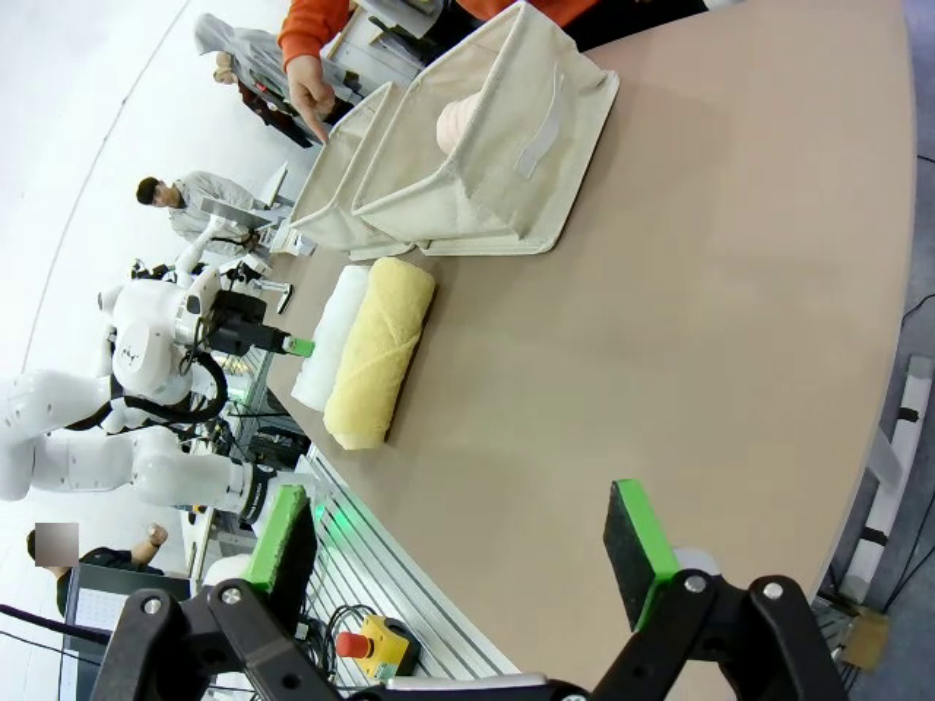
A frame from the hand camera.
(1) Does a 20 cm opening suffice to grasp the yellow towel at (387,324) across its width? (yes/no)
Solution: yes
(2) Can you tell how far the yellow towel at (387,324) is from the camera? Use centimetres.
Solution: about 59.1 cm
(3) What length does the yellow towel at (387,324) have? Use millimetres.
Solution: about 221 mm
